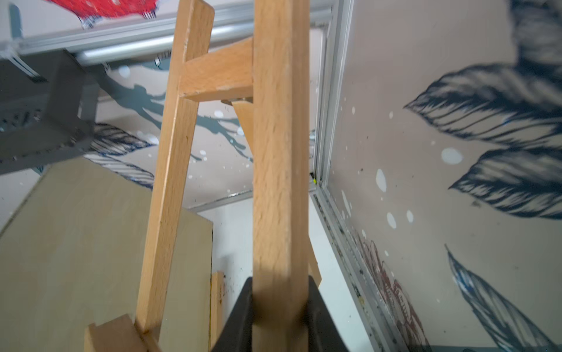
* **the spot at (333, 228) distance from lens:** 21.1 in
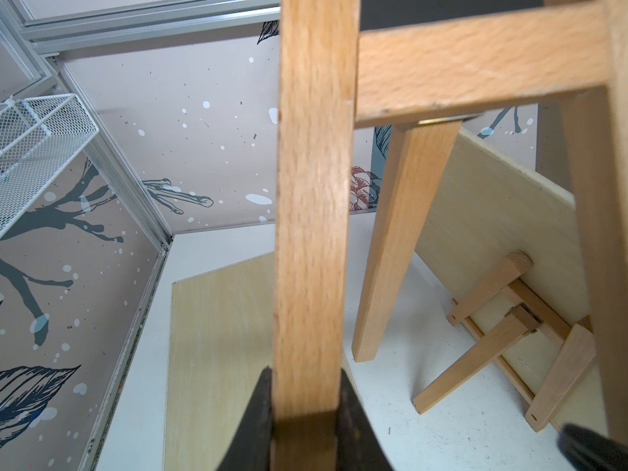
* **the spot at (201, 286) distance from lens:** 22.0 in
